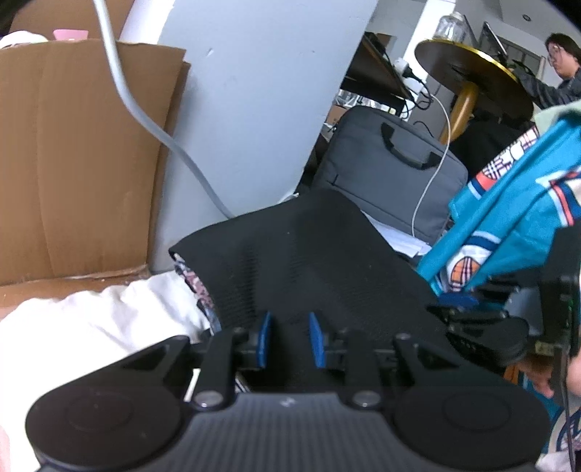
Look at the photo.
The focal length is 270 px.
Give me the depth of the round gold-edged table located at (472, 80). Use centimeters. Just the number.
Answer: 68.8
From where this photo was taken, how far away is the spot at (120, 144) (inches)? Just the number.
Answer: 6.6
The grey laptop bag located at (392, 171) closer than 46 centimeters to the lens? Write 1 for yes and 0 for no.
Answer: 0
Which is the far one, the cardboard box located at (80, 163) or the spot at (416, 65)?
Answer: spot at (416, 65)
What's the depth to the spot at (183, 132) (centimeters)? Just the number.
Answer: 20.7
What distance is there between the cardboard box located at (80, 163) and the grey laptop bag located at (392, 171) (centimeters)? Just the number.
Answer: 66.7
